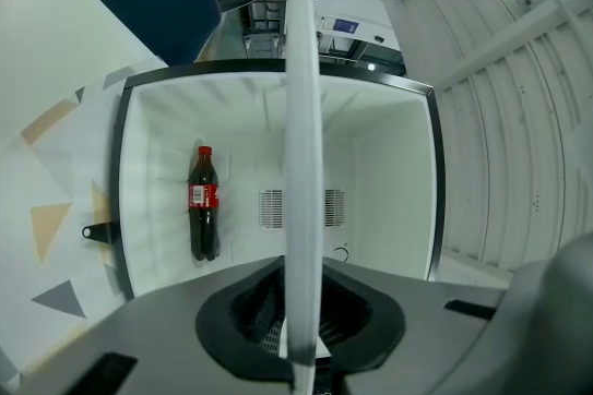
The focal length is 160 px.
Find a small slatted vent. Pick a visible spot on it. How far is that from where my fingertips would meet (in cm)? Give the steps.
Where the fingertips would meet: at (305, 254), depth ≈ 11.0 cm
Small slatted vent: at (271, 199), depth ≈ 36.6 cm
Ahead = object depth - fingertip depth = 36.6 - 11.0 = 25.6 cm
Right of the fingertips ≈ -6.0 cm
Down from the fingertips ≈ -0.8 cm
Straight-line distance = √(ahead² + right² + down²) = √(25.6² + (-6.0)² + (-0.8)²) = 26.3 cm
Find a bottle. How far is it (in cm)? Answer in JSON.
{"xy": [203, 199], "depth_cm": 29.6}
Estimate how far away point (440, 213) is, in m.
0.18
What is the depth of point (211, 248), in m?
0.31
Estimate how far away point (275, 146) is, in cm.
36.8
